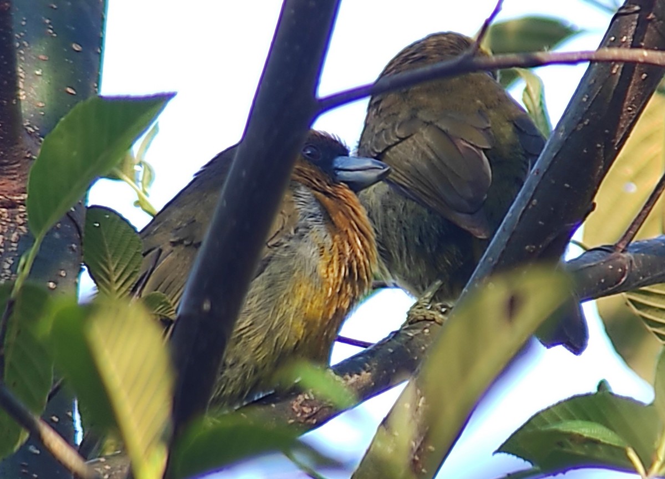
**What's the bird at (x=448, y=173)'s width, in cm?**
7.1 cm

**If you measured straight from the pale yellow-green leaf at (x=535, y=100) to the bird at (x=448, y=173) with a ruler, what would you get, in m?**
0.065 m

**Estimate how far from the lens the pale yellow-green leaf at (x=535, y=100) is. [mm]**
525 mm

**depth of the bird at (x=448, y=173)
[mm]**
581 mm

